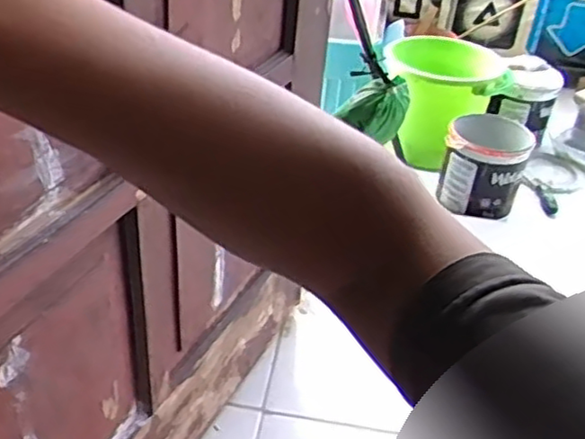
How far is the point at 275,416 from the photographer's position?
3.362 ft

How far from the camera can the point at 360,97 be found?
1332mm

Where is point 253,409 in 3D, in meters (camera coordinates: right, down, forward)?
(-0.059, 0.290, 1.028)

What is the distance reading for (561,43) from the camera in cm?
256.5

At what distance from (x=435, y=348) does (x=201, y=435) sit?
2.410ft

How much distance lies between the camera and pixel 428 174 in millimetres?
1752

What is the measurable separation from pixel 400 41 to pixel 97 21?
171.0 centimetres

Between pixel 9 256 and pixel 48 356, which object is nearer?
pixel 9 256

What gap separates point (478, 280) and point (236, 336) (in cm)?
70.8

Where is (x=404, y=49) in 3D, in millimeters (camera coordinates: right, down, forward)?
(308, -465, 1864)

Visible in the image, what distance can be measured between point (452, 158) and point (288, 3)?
84.4cm

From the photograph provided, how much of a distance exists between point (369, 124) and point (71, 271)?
909 mm

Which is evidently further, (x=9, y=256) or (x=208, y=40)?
(x=208, y=40)

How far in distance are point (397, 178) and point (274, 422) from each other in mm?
785

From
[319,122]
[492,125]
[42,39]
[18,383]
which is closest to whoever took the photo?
[42,39]

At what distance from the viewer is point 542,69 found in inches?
75.58

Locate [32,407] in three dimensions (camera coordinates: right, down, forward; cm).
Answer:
(-22.3, 16.2, 57.4)

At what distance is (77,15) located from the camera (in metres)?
0.230

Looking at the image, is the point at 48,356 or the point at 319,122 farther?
the point at 48,356

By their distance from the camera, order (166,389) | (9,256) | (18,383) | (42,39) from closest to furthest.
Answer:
(42,39) < (9,256) < (18,383) < (166,389)

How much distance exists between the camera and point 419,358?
11.65 inches

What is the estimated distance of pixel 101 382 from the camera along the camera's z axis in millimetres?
675

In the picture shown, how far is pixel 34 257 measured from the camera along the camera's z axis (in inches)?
19.63
